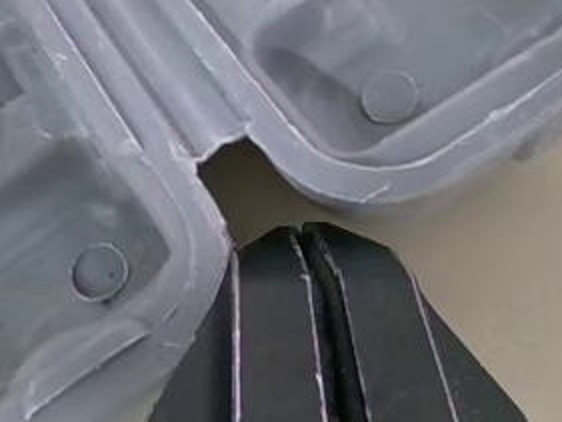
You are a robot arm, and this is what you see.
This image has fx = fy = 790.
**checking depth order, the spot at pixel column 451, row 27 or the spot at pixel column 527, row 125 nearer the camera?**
The spot at pixel column 527, row 125

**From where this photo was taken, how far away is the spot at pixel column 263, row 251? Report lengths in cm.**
Roughly 9.2 centimeters

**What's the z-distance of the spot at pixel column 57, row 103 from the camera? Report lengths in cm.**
Roughly 10.7 centimeters

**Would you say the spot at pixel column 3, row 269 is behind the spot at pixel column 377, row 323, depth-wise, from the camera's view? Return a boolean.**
True

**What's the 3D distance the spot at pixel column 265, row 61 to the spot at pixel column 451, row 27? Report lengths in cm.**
Roughly 2.8 centimeters

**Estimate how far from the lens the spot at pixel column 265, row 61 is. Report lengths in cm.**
Roughly 10.2 centimeters

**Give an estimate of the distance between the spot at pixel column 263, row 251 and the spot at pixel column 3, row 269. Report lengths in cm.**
Roughly 4.1 centimeters

